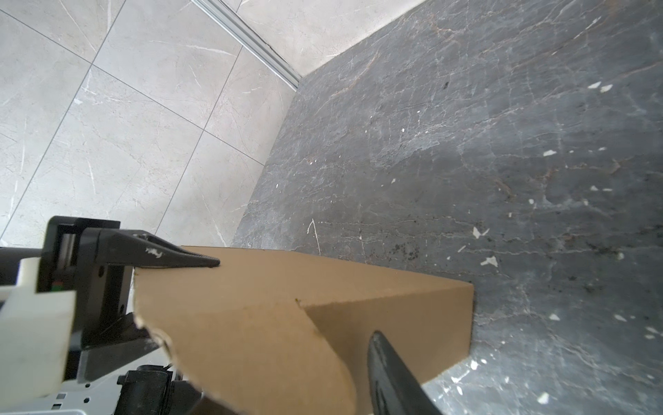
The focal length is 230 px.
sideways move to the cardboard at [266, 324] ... left: 1.6 centimeters
